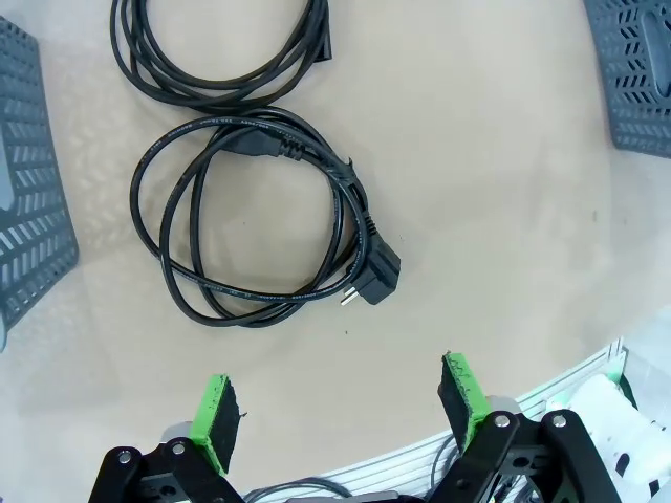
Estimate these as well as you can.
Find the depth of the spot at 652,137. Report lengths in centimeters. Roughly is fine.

About 26 cm

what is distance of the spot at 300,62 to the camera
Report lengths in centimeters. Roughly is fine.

About 25 cm

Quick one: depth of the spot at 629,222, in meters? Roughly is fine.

About 0.36 m

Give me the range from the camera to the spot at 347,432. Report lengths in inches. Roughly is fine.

About 14 in

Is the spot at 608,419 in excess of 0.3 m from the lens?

Yep

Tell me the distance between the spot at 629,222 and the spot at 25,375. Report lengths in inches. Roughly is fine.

About 27 in

